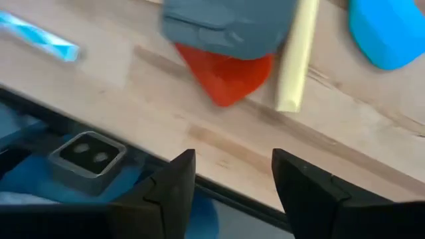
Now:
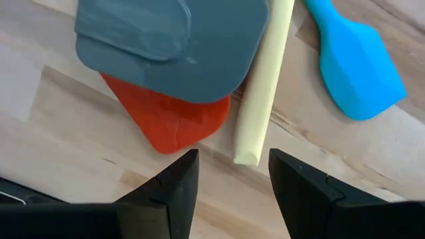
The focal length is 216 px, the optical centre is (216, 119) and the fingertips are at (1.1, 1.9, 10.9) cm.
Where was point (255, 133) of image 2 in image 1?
[294, 84]
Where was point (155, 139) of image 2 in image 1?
[214, 94]
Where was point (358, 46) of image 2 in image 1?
[385, 1]
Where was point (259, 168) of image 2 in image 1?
[299, 116]
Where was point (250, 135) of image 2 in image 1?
[289, 86]
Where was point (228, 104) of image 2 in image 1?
[269, 65]
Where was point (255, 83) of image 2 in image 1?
[292, 42]
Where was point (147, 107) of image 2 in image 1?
[208, 68]
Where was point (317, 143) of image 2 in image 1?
[351, 95]
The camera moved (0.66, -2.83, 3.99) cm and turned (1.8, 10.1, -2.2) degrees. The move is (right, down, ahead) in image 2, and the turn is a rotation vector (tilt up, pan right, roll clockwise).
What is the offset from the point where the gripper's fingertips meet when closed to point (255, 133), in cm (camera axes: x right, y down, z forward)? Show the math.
Match in image 1: (294, 84)
Lens distortion: small
With the camera's turn undone = (294, 84) rotated by (-1.8, -10.1, 2.2) degrees = (254, 95)
Parallax in y = 95 - 133 = -38 px
Pixels from centre = 95 - 119 = -24 px
Depth = (focal length × move down - pixels from centre × move ahead) / parallax = (216 × (-2.83) - (-24) × 3.99) / (-38) = (-611.28 - (-95.76)) / (-38) = -515.52 / (-38) = 13.6 cm
Right of the camera = (x - centre x) × depth / focal length = (255 - 216) × 13.6 / 216 = 2.5 cm
Down from the camera = (y - centre y) × depth / focal length = (133 - 119) × 13.6 / 216 = 0.9 cm
Offset = (right, down, depth) - fingertips = (2.5, 0.9, 13.6) - (1.1, 1.9, 10.9) = (1.4, -1.0, 2.7) cm
Would closing now pinch that exact spot? no
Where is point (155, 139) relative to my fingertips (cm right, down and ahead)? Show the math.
Match in image 1: (214, 94)
Lens distortion: small
With the camera's turn undone = (214, 94) rotated by (-1.8, -10.1, 2.2) degrees = (176, 100)
Parallax in y = 100 - 139 = -39 px
Pixels from centre = 100 - 119 = -19 px
Depth = (focal length × move down - pixels from centre × move ahead) / parallax = (216 × (-2.83) - (-19) × 3.99) / (-39) = (-611.28 - (-75.81)) / (-39) = -535.47 / (-39) = 13.7 cm
Right of the camera = (x - centre x) × depth / focal length = (155 - 216) × 13.7 / 216 = -3.9 cm
Down from the camera = (y - centre y) × depth / focal length = (139 - 119) × 13.7 / 216 = 1.3 cm
Offset = (right, down, depth) - fingertips = (-3.9, 1.3, 13.7) - (1.1, 1.9, 10.9) = (-5.0, -0.6, 2.8) cm
Would closing now pinch that exact spot? no
